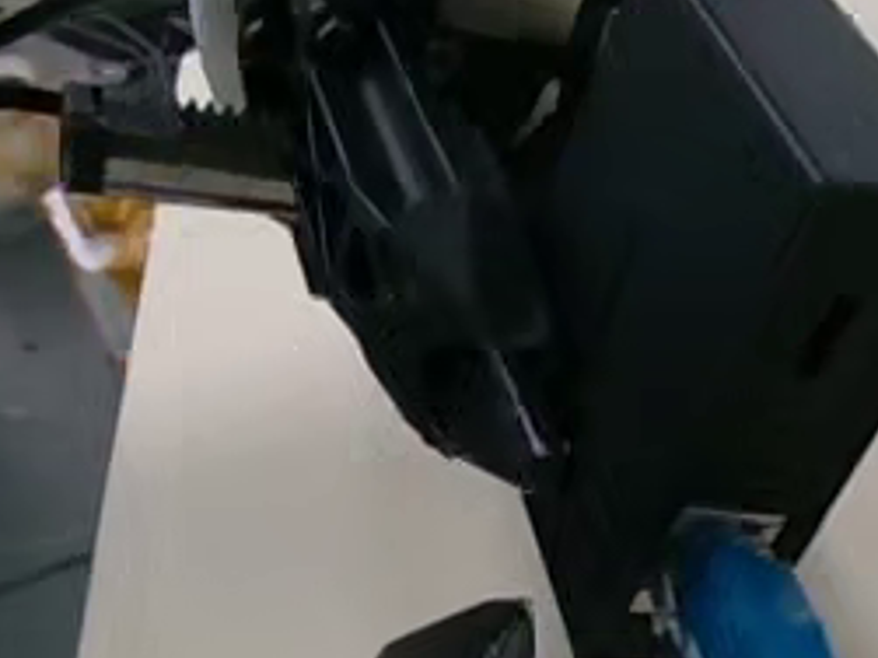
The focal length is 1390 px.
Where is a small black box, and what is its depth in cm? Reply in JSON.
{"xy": [764, 229], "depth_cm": 10.4}
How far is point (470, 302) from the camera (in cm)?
13.3
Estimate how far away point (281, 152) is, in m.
0.20
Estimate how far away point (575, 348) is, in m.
0.13
